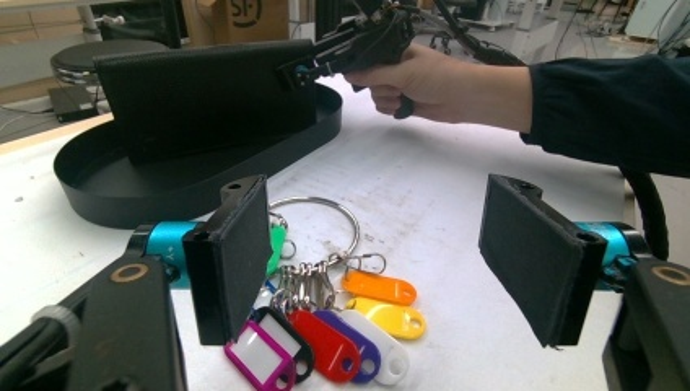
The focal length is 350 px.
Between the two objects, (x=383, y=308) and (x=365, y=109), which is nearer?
(x=383, y=308)

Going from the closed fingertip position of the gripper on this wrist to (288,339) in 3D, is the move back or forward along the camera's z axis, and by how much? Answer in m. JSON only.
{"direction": "forward", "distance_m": 0.072}

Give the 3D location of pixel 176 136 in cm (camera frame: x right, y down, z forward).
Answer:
(-16.0, -5.7, 33.5)

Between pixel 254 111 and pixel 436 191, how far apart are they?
0.644 ft

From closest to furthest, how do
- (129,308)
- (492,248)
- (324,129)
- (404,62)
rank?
(129,308) → (492,248) → (404,62) → (324,129)

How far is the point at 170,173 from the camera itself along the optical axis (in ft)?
1.064

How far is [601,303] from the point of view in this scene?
22.6 centimetres

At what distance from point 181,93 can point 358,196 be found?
18.3 cm

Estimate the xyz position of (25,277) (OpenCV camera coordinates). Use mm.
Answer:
(-204, 52, 224)

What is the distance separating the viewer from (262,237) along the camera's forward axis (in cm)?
9.9

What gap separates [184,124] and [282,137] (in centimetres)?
9.9

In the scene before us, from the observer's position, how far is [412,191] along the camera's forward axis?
0.321 m

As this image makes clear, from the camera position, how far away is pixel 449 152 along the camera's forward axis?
0.384 meters

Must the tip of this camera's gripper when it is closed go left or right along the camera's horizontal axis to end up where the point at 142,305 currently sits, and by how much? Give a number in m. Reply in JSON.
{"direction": "left", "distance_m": 0.043}

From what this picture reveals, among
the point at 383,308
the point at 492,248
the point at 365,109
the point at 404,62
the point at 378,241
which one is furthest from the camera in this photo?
the point at 365,109

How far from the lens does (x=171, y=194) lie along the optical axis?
0.837 feet

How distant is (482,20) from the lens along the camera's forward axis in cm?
439.0

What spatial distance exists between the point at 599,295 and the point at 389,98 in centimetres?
25.5

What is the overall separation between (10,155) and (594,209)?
21.58 inches

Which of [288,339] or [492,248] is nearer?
[492,248]

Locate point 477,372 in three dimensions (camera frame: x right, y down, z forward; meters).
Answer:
(0.070, 0.094, 0.186)

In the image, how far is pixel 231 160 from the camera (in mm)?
350

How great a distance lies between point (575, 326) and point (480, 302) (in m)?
0.159

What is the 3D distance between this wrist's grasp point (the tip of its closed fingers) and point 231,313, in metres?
0.054

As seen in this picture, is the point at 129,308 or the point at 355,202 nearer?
the point at 129,308

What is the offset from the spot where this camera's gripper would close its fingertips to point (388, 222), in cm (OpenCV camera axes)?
(2.5, 1.4, 17.0)

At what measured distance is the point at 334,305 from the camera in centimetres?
21.6
